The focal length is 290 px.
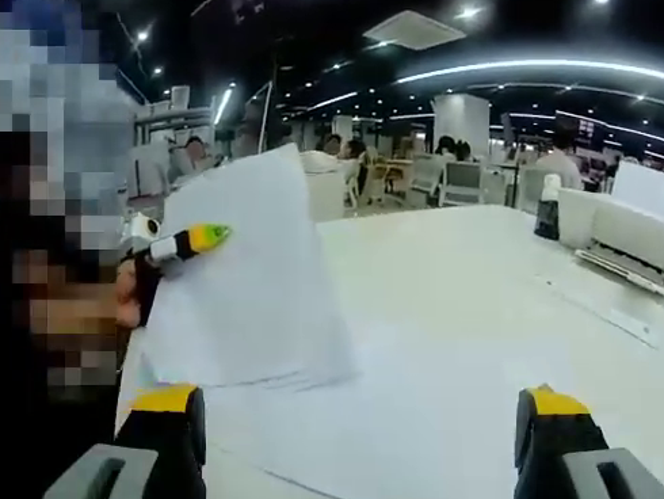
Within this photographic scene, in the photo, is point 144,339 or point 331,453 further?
point 144,339

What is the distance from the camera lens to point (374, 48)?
3329 millimetres

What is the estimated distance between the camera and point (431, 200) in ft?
11.150

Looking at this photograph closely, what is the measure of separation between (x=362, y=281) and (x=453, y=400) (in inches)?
9.26

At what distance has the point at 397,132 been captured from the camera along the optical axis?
4982 millimetres

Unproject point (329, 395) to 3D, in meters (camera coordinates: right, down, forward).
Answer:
(-0.004, 0.119, 0.213)

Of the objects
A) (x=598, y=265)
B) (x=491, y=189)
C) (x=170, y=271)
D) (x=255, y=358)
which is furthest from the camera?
(x=491, y=189)

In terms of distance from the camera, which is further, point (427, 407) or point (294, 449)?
point (427, 407)

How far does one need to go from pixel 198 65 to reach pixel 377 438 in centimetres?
484.7

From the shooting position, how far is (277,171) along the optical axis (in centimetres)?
35.7

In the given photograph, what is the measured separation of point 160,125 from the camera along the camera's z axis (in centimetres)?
379.7

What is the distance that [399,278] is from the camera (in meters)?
0.417

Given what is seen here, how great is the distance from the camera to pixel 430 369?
234 mm

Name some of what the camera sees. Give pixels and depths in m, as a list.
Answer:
- counter [495, 274]: 0.413 m

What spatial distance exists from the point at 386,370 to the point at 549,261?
0.463m

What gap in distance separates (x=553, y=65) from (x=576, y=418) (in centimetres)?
481.9

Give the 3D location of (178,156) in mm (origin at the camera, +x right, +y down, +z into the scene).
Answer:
(-1907, -1150, 3017)

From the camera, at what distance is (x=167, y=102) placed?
12.069 feet
